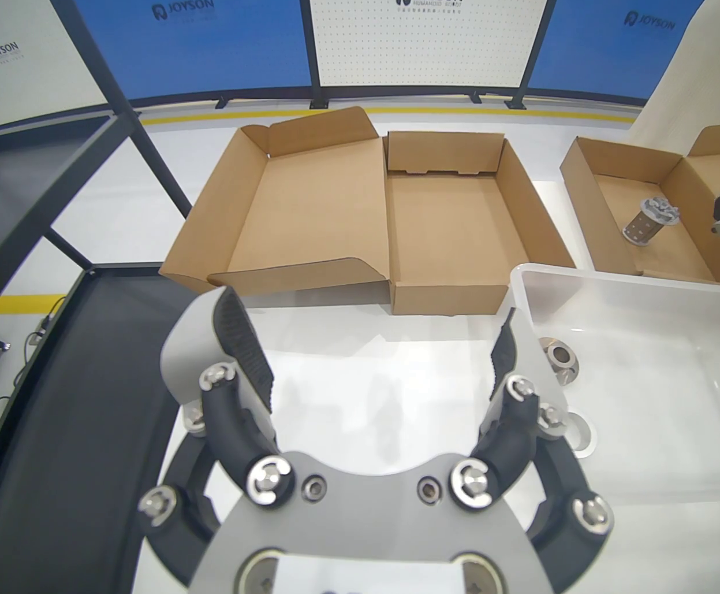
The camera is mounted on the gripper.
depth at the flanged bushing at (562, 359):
312 millimeters
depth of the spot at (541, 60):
1466 millimeters
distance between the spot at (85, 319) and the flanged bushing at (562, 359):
883 millimeters
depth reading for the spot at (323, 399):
304 millimeters
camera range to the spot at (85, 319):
576 millimeters
